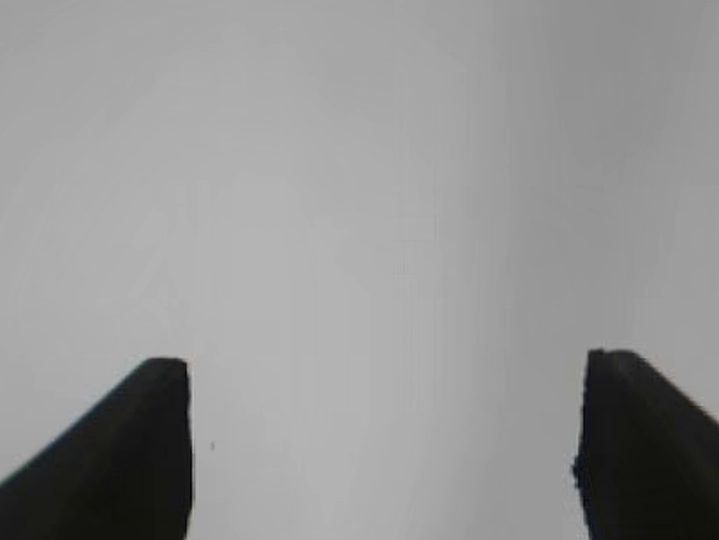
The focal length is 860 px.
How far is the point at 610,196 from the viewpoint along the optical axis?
31.7 cm

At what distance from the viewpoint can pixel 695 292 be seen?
32.9 centimetres

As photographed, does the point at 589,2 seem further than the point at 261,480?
No

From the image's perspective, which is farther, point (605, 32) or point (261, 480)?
point (261, 480)

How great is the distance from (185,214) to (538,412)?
0.161 m

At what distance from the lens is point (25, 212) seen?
1.084 ft

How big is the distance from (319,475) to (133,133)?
0.161 m

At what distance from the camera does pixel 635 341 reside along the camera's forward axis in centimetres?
33.8

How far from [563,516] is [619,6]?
210 millimetres

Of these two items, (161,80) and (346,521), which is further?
(346,521)

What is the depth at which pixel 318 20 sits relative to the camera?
0.987 ft

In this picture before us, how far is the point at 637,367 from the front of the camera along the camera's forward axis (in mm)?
110

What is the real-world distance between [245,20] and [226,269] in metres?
0.095

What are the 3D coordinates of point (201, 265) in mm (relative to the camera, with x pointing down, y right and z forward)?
(-2, -61, 337)

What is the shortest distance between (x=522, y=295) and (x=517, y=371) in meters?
0.033

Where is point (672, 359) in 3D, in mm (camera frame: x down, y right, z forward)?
(35, 124, 340)

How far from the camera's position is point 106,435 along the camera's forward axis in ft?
0.315

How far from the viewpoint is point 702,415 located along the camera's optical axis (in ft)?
0.323

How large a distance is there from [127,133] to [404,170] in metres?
0.101

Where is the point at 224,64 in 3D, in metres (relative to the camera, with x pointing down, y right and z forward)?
(-0.073, -0.048, 0.307)

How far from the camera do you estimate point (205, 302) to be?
0.343 meters
